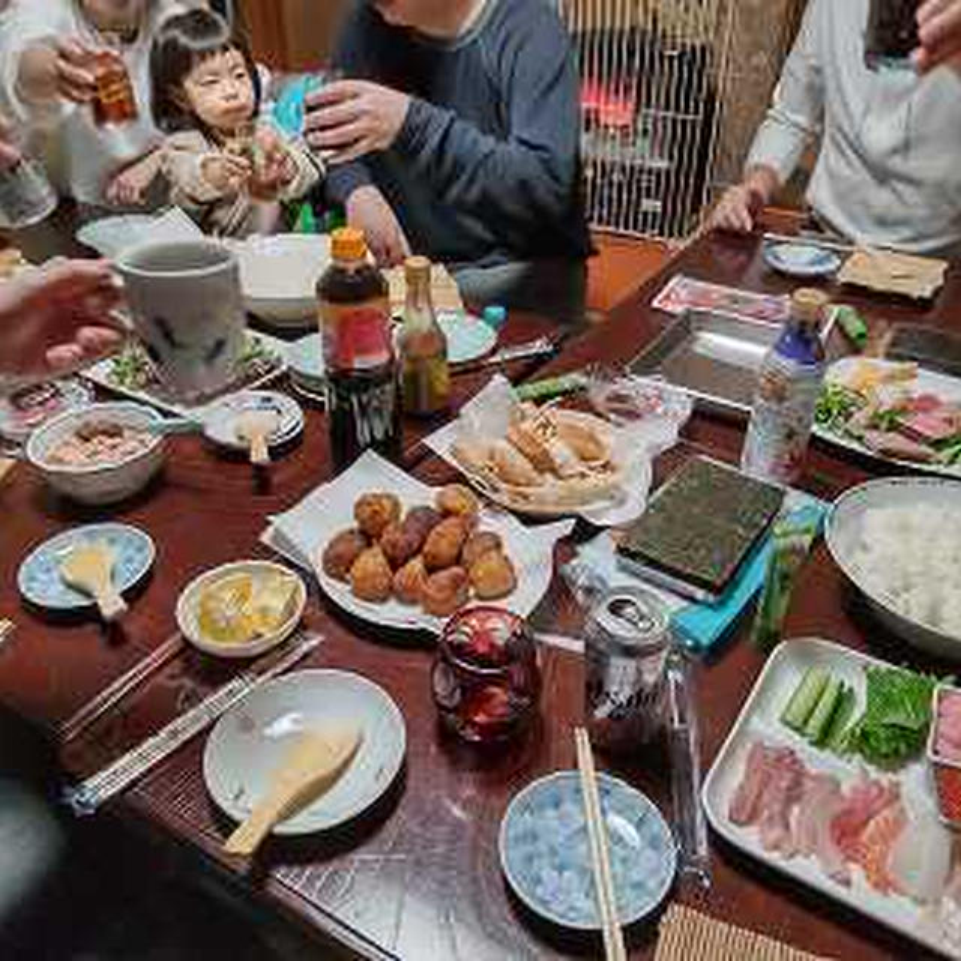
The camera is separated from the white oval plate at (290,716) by 1.10 m.
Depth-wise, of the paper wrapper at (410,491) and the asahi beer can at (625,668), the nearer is the asahi beer can.
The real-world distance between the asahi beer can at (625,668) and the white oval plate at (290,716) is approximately 0.26 m.
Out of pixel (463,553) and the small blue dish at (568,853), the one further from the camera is pixel (463,553).
